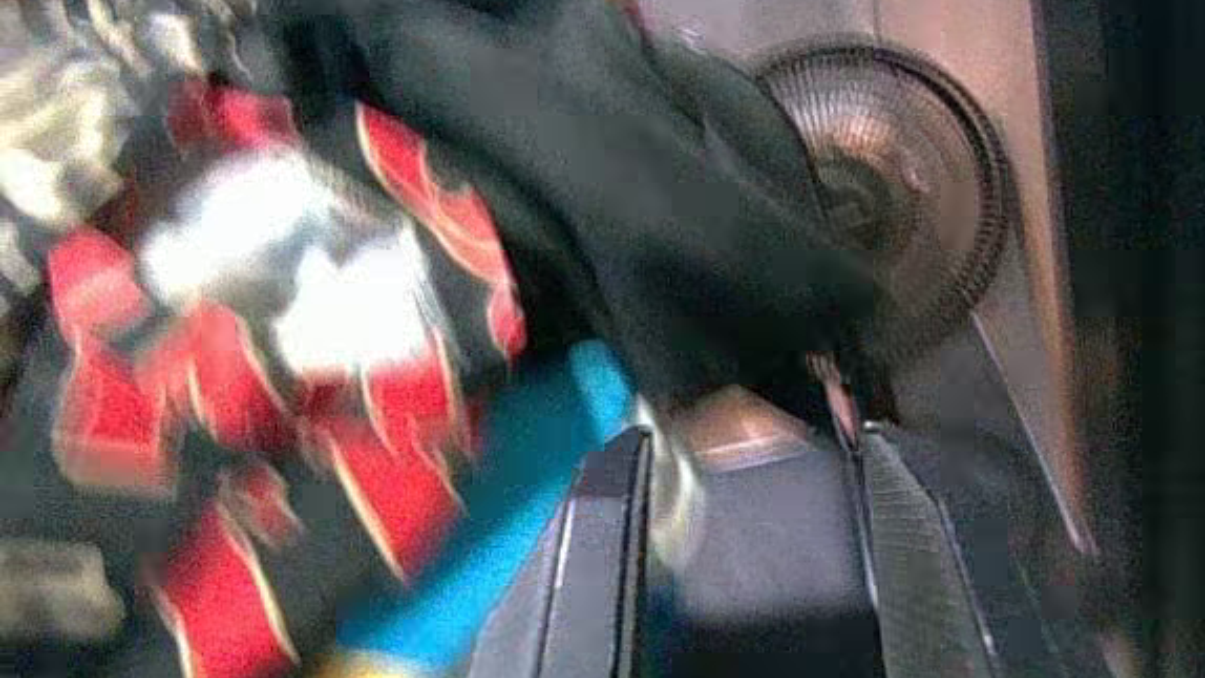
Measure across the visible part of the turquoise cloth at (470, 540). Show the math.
True span ≈ 9.1 cm
Endpoints: (390, 658), (604, 347)
Apparent span = √((604 - 390)² + (658 - 347)²) = 378 px
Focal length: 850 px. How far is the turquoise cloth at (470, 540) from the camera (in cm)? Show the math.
Depth = focal length × true span / apparent span = 850 × 9.1 / 378 = 20.5 cm
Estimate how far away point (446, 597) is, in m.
0.190
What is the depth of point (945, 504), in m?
0.084
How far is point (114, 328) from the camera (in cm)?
19.1
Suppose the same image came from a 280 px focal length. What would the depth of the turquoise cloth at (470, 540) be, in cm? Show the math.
Depth = focal length × true span / apparent span = 280 × 9.1 / 378 = 6.7 cm
